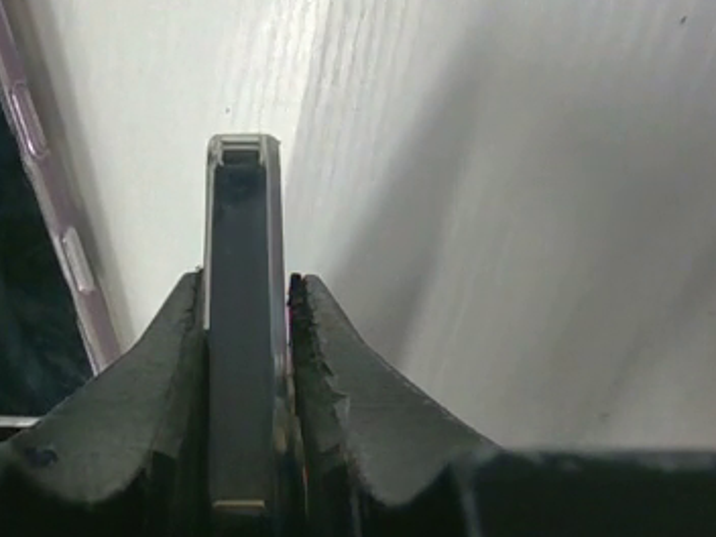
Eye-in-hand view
Say the depth of the spot at <163, 60>. (in inches) 8.2 in
Camera-wise, the spot at <407, 177> or the spot at <51, 202>, which is closer? The spot at <407, 177>
If I'm looking through this camera, how far away is the spot at <708, 271>, in inches? 7.2 in
